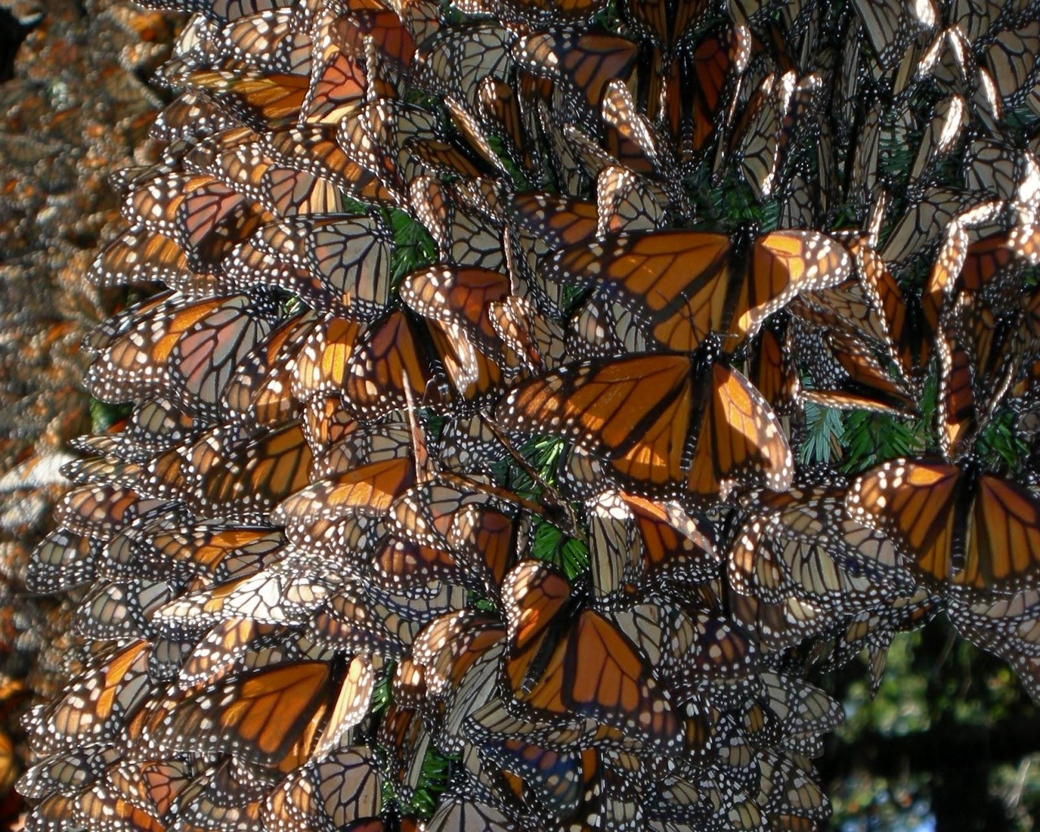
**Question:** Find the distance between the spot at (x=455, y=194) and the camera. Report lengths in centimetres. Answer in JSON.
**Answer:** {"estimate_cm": 45.4}

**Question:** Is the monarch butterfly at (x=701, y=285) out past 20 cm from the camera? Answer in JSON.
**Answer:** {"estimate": true}

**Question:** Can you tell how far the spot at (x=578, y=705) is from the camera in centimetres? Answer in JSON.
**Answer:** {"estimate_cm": 45.1}

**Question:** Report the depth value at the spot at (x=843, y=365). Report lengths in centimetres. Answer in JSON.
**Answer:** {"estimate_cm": 45.6}

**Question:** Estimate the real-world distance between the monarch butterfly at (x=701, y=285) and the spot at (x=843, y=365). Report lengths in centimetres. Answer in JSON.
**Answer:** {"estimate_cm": 5.8}

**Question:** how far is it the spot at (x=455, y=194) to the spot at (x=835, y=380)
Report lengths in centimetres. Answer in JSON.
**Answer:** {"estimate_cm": 13.0}

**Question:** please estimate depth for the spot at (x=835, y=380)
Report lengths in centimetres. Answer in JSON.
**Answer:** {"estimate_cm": 46.1}

